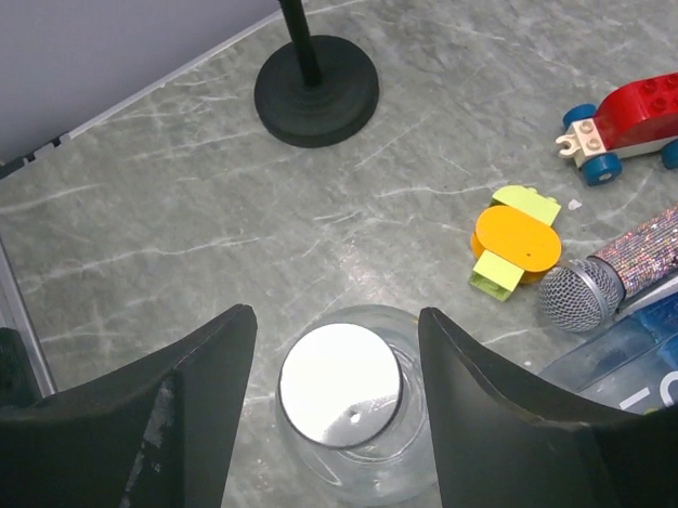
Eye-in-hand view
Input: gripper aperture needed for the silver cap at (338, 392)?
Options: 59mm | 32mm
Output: 32mm
